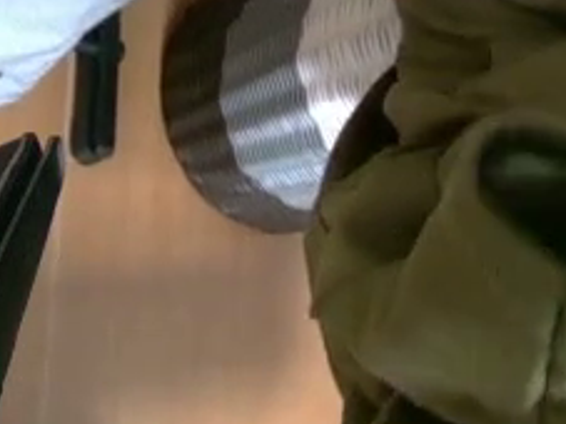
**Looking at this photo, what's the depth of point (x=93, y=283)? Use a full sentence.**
The camera sees point (x=93, y=283) at a depth of 82.7 cm.

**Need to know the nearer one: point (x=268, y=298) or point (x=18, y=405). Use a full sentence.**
In this photo, of point (x=268, y=298) and point (x=18, y=405), the one closer to the camera is point (x=18, y=405).

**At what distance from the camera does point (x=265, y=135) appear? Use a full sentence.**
From the lens, point (x=265, y=135) is about 69.7 cm away.

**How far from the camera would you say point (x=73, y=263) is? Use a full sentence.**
As far as I can tell, point (x=73, y=263) is 81.3 cm from the camera.

